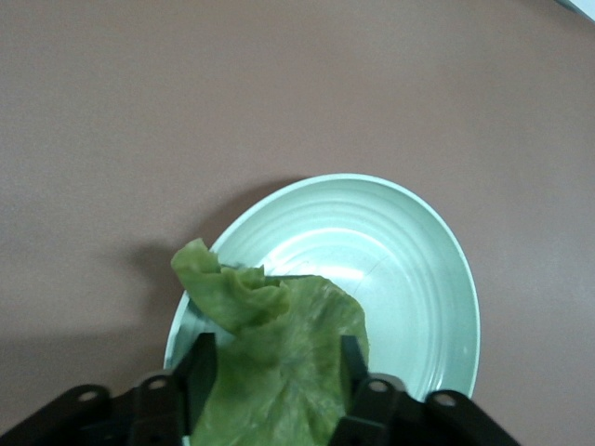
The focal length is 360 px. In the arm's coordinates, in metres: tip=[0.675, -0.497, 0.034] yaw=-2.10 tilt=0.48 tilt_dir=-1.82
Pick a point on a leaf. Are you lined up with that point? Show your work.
Leaf: at (279, 344)
Where the gripper would land: (275, 361)
Error right in the picture ~ 0.002 m
Error up in the picture ~ 0.008 m
Picture right, in the arm's axes = (cos(yaw), sin(yaw)) = (cos(-2.10), sin(-2.10)) = (-0.505, -0.863)
Picture up, in the arm's axes = (-sin(yaw), cos(yaw)) = (0.863, -0.505)
Move = error right * picture right + error up * picture up = 0.002 * (-0.505, -0.863) + 0.008 * (0.863, -0.505) = (0.006, -0.006) m
New position = tip + move = (0.675, -0.497) + (0.006, -0.006) = (0.681, -0.503) m
Length of the move = sqrt(0.006**2 + (-0.006)**2) = 0.008 m
Lined up (within 0.02 m)? 0.008 < 0.02, so yes
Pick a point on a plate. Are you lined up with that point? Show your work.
Plate: at (409, 269)
Where the gripper would land: (275, 361)
Error right in the picture ~ 0.099 m
Error up in the picture ~ 0.036 m
Picture right, in the arm's axes = (cos(yaw), sin(yaw)) = (cos(-2.10), sin(-2.10)) = (-0.505, -0.863)
Picture up, in the arm's axes = (-sin(yaw), cos(yaw)) = (0.863, -0.505)
Move = error right * picture right + error up * picture up = 0.099 * (-0.505, -0.863) + 0.036 * (0.863, -0.505) = (-0.019, -0.104) m
New position = tip + move = (0.675, -0.497) + (-0.019, -0.104) = (0.656, -0.601) m
Length of the move = sqrt((-0.019)**2 + (-0.104)**2) = 0.106 m
Lined up (within 0.02 m)? 0.106 >= 0.02, so no
